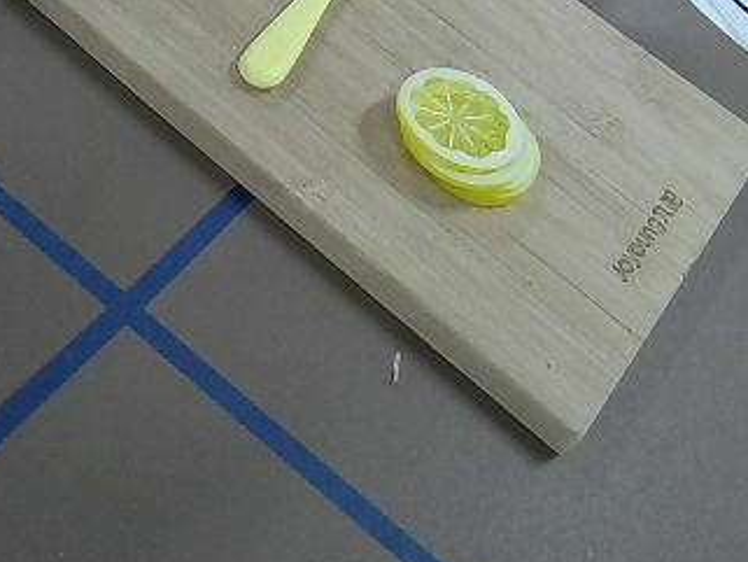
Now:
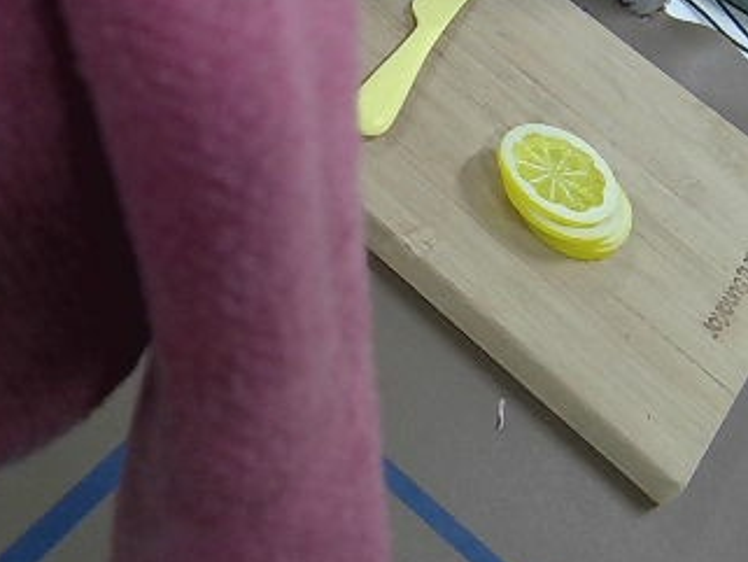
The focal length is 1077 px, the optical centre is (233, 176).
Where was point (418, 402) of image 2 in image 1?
[307, 360]
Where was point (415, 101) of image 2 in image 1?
[316, 49]
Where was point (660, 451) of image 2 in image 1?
[558, 400]
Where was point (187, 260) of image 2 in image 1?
moved
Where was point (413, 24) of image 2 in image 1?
out of view
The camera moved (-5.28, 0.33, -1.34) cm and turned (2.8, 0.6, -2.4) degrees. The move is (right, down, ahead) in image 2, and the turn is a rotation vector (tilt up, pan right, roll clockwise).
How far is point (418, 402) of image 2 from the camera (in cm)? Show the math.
Same point in image 1: (307, 360)
Lens distortion: small
Without the rotation = (307, 360) rotated by (-2.8, -0.6, 2.4) degrees = (287, 417)
Shift in x = 287 - 418 = -131 px
Pixels from centre = 287 - 233 = 54 px
Depth = (focal length * move right - pixels from centre * move ahead) / shift = (1077 * (-5.28) - 54 * (-1.34)) / (-131) = (-5686.56 - (-72.36)) / (-131) = -5614.2 / (-131) = 42.9 cm
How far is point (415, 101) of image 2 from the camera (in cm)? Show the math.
Same point in image 1: (316, 49)
Lens distortion: small
Without the rotation = (316, 49) rotated by (-2.8, -0.6, 2.4) degrees = (308, 105)
Shift in x = 308 - 415 = -107 px
Pixels from centre = 308 - 233 = 75 px
Depth = (focal length * move right - pixels from centre * move ahead) / shift = (1077 * (-5.28) - 75 * (-1.34)) / (-107) = (-5686.56 - (-100.5)) / (-107) = -5586.06 / (-107) = 52.2 cm
